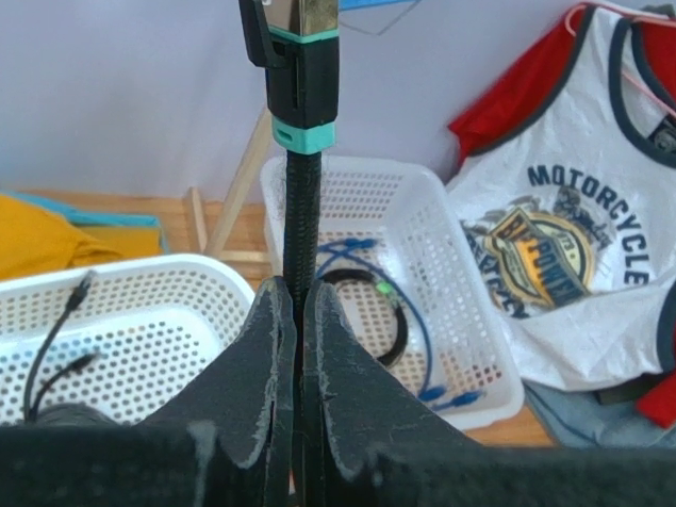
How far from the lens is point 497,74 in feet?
3.101

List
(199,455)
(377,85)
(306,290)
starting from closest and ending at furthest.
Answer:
(199,455)
(306,290)
(377,85)

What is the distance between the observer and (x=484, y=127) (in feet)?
3.190

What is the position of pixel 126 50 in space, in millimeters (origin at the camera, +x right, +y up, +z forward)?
(-237, 226, 747)

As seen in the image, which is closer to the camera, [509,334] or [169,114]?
[169,114]

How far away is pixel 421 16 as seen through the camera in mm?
834

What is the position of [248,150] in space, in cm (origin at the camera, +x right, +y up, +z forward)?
(-9.6, 10.9, 72.5)

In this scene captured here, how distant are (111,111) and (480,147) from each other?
508 millimetres

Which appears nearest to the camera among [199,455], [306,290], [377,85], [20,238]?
[199,455]

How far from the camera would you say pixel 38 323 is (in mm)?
681

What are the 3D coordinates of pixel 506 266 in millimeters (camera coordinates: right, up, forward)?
(216, -16, 909)

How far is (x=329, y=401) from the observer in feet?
0.277

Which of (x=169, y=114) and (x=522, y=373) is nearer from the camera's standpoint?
(x=169, y=114)

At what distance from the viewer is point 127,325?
74.5 centimetres

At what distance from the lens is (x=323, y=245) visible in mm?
921

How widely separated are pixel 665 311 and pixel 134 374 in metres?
0.607

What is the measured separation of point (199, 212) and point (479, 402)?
427 mm

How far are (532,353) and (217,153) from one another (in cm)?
49.3

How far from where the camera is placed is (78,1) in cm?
68.7

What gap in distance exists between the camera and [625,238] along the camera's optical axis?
2.808ft

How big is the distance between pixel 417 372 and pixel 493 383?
0.098m

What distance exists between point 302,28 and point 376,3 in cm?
43.2
